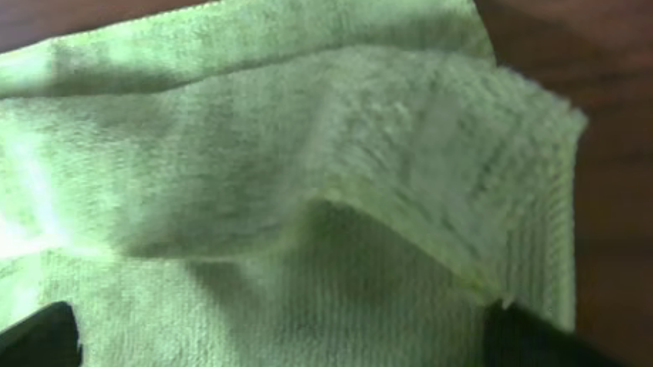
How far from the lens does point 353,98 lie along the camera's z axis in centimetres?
10.0

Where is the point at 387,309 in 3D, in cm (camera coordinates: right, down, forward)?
(1.3, 2.8, 10.6)

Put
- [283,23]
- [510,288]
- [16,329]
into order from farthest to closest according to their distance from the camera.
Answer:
[283,23] → [510,288] → [16,329]

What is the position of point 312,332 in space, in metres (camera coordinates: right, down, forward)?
(-0.004, 0.035, 0.110)

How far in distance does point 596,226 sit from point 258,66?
8.9cm

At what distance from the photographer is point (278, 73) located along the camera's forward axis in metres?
0.113

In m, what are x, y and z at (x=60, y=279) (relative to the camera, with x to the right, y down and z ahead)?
(-0.081, 0.029, 0.133)

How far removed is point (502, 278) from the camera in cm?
9.7

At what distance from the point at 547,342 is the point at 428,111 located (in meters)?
0.046

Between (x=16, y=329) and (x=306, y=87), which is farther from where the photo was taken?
(x=306, y=87)

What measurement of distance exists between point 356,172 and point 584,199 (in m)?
0.048

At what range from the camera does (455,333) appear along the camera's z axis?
0.338ft

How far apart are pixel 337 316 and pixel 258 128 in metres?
0.048

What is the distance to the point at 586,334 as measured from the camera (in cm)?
10.2

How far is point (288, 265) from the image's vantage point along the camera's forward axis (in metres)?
0.114

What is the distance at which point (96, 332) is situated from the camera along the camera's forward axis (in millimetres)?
127

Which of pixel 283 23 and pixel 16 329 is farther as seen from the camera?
pixel 283 23

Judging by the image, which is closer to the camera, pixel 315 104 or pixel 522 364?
pixel 522 364

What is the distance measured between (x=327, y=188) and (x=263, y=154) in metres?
0.021

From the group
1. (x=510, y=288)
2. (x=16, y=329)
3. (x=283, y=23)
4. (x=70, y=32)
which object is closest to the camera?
(x=16, y=329)

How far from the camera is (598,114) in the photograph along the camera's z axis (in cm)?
10.3

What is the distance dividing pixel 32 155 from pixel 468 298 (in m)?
0.115

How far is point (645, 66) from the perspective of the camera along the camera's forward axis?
0.100 m
